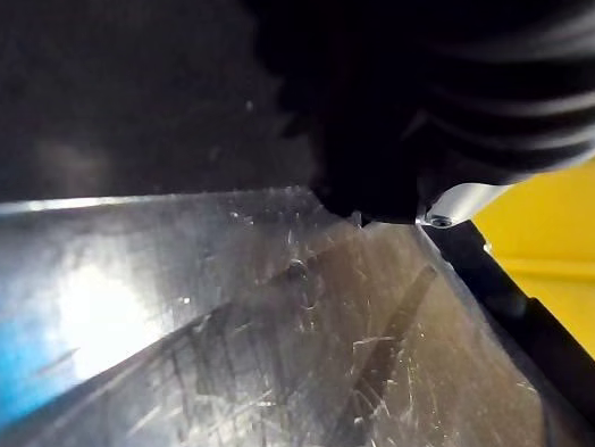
(1) Tell me how much more distant the surface at <380, 388> is than the surface at <108, 172>.
Solution: 28 mm
(2) Distance between the surface at <197, 198> and the surface at <283, 217> please
Solution: 28 mm
(3) Report the depth value at the surface at <283, 217>.
Solution: 103 mm
(4) Which is farther from the spot the photo was taken from, the surface at <413, 375> or the surface at <197, 198>?
Solution: The surface at <413, 375>
(5) From this vantage point, how far off is the surface at <558, 166>?
Solution: 74 mm
